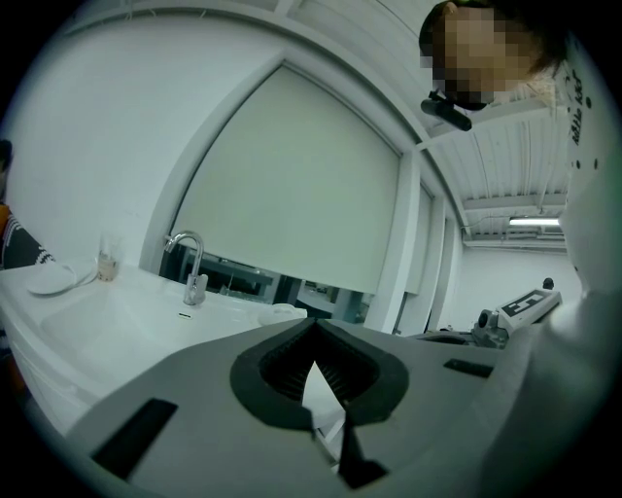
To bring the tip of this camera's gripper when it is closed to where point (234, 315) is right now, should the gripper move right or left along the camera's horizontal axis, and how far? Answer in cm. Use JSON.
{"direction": "left", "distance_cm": 30.0}

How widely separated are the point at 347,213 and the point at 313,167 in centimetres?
39.7

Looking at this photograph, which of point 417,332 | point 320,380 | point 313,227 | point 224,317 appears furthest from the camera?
point 417,332

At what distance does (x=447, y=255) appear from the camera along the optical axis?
210.3 cm

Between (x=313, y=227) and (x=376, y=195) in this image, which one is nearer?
(x=313, y=227)

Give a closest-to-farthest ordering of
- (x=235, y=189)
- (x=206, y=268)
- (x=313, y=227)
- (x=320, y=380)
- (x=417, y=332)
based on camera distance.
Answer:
1. (x=320, y=380)
2. (x=235, y=189)
3. (x=313, y=227)
4. (x=206, y=268)
5. (x=417, y=332)

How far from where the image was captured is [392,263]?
3.973 feet

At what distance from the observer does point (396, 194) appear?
134.3cm

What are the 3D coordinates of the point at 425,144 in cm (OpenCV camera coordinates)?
(128.7, -118.0, 121.6)

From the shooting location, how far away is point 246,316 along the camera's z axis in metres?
0.513

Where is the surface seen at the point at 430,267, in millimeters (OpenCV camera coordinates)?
(1631, 279, 1704)

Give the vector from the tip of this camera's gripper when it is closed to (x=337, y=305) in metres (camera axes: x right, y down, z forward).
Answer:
(0.284, 0.609, 1.484)

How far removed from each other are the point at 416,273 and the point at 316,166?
5.746 feet

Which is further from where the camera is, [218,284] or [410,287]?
[410,287]

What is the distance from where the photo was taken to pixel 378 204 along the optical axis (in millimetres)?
1203

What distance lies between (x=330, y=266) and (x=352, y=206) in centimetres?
47.0

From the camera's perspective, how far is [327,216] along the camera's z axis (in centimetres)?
95.2

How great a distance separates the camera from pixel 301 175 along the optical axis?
0.854 metres

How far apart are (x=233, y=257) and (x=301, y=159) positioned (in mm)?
714

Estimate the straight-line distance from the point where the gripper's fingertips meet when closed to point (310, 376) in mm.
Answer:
336

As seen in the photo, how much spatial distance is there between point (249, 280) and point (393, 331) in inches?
75.64

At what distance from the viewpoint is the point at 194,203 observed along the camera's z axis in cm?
59.5

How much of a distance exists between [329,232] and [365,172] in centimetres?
65.2

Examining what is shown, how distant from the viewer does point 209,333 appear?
0.365 metres

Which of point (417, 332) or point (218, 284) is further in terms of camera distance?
point (417, 332)

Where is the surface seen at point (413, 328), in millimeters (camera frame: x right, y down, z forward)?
(1375, 1093, 1613)

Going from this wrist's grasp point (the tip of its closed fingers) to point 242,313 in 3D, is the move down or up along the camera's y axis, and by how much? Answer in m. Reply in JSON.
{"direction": "down", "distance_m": 0.205}
